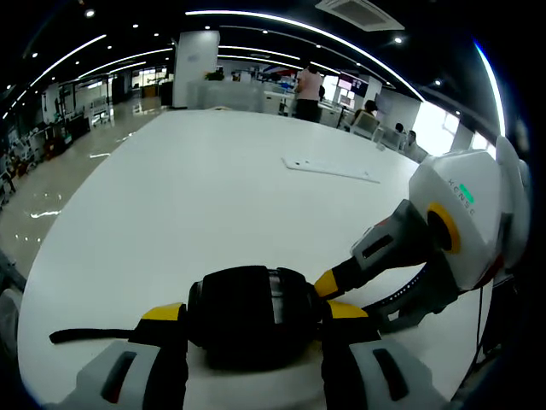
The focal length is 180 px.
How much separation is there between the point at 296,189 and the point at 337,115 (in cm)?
344.0

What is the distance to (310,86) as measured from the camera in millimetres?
2166

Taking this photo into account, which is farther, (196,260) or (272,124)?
(272,124)

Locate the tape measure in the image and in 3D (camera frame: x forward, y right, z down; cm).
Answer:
(255, 315), at (7.4, -0.3, 4.5)

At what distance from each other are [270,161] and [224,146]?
0.121 meters

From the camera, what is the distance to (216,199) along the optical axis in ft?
0.847

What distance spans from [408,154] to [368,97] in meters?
1.515

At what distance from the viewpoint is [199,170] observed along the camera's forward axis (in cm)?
31.0

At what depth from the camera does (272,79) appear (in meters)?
4.577

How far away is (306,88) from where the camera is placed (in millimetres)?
2197

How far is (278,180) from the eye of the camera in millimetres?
325

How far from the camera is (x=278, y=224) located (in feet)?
0.794

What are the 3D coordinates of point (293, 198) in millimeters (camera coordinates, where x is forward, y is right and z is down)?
(292, 49, -29)

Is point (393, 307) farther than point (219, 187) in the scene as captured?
No

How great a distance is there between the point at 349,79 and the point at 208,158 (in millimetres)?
3866

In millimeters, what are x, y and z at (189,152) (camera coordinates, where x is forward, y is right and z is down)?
(361, -162, -141)

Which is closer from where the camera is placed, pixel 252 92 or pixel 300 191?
pixel 300 191

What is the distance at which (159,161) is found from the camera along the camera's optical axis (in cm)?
31.7
